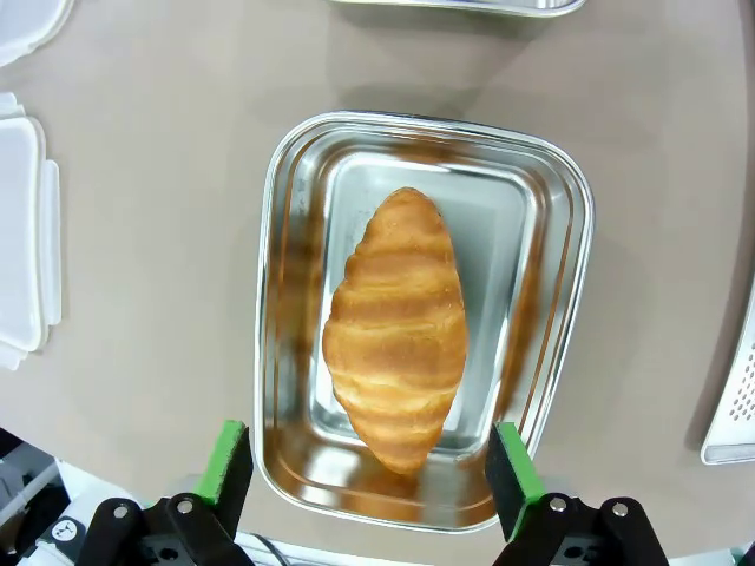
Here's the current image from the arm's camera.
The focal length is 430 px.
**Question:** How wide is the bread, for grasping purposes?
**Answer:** ~0.064 m.

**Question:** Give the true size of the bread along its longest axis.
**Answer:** ~0.121 m.

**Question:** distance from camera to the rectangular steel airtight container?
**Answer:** ~0.200 m.

